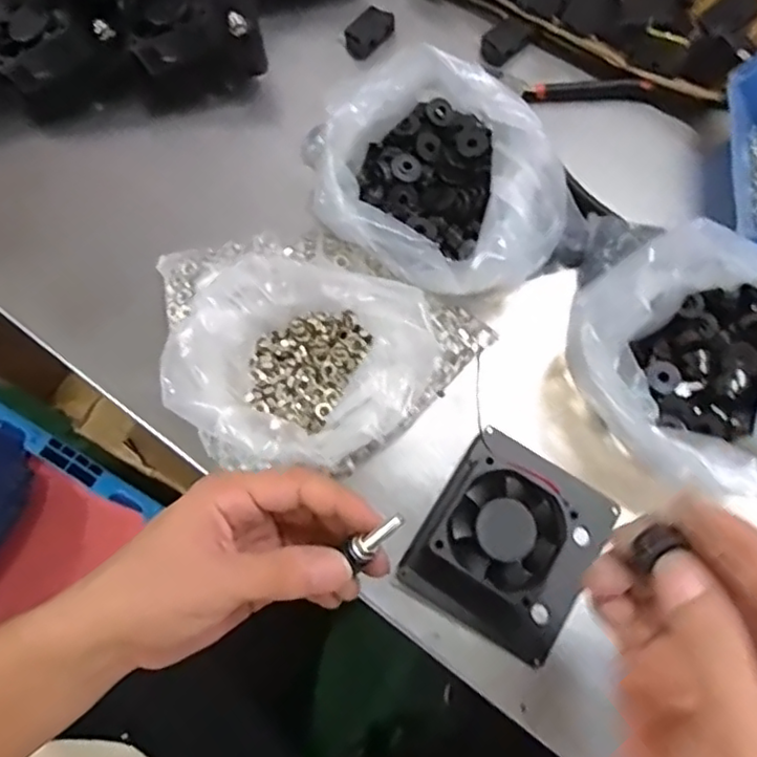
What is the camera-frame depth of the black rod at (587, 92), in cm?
44.7
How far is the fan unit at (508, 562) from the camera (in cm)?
34.7
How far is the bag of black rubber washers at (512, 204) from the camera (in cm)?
37.9
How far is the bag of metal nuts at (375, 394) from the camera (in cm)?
36.0
